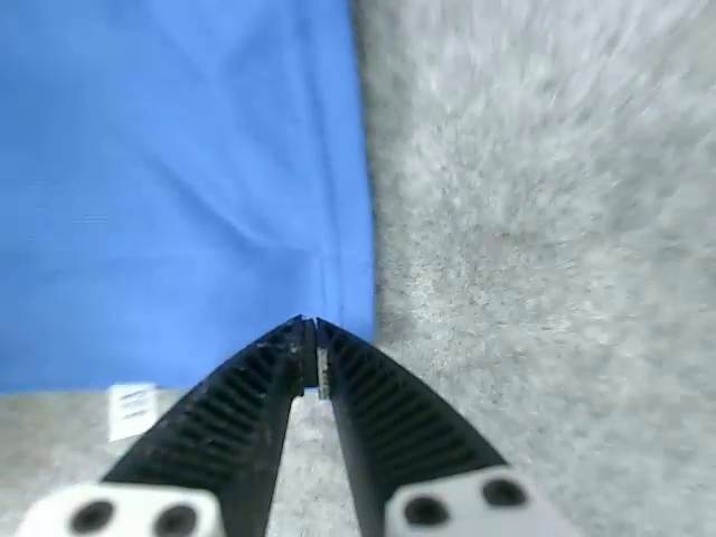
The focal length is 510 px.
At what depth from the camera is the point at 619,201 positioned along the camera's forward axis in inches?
6.29

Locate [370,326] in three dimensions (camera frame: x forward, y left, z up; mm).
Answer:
(177, -7, -23)

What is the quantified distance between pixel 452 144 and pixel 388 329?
7.0 cm

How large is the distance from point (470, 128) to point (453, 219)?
0.03 m

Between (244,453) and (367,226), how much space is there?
9.2 cm

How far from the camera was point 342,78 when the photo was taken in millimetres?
145

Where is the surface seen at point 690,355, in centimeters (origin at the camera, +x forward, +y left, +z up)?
(18.6, -12.4, -3.4)

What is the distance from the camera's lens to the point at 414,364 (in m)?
0.19

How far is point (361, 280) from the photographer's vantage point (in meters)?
0.17

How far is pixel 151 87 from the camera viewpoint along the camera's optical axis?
0.496ft

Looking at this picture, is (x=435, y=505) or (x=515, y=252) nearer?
(x=435, y=505)

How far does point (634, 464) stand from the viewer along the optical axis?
0.21 metres

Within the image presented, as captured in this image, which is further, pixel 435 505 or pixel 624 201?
pixel 624 201

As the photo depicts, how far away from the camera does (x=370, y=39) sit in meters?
0.14

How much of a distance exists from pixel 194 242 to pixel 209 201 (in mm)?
16

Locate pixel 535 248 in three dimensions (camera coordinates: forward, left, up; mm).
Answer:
(168, -61, 4)

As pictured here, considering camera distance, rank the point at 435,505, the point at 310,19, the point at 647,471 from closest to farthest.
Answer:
the point at 435,505 → the point at 310,19 → the point at 647,471

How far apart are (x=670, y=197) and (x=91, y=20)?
180 mm

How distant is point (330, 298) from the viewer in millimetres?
170

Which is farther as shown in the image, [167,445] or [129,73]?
[129,73]

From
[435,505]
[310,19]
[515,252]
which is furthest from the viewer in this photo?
[515,252]

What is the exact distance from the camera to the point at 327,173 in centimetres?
15.5

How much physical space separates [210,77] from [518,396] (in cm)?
15.7
